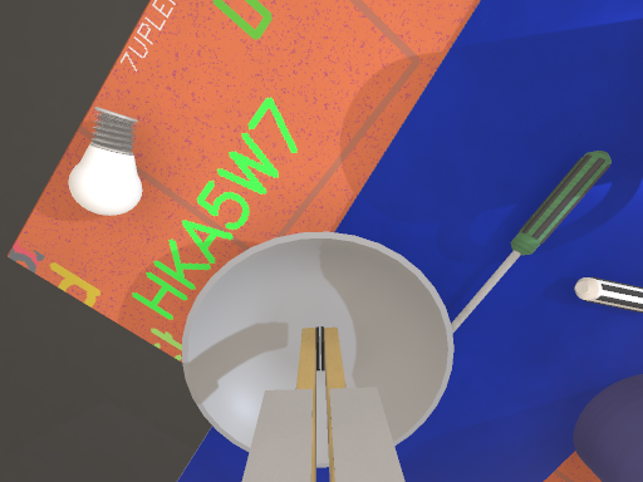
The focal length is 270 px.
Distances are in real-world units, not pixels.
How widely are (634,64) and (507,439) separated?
24.1 centimetres

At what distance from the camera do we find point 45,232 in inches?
6.00

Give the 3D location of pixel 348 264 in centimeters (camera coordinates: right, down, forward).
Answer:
(1.5, 1.3, 14.7)

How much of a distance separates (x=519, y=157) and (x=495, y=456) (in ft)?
0.69

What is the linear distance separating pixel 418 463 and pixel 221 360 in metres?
0.17

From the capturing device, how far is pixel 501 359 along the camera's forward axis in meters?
0.18

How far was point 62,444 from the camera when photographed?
1.24 metres

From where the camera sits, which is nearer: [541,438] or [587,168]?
[587,168]

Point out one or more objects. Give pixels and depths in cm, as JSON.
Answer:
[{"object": "bulb", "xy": [108, 168], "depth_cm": 12.3}, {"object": "bowl", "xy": [314, 290], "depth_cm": 15.8}, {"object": "screwdriver", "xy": [546, 219], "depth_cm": 14.4}]

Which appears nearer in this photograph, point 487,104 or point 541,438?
point 487,104

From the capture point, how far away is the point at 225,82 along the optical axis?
136mm

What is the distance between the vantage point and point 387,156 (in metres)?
0.14

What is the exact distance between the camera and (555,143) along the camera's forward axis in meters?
0.14

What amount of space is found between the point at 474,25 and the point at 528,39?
28 millimetres

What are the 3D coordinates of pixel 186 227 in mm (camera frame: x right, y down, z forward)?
(-77, -8, 154)

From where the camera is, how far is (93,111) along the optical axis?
13.8 centimetres

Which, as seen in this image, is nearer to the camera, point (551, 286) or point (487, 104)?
point (487, 104)

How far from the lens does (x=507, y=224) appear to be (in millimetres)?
155
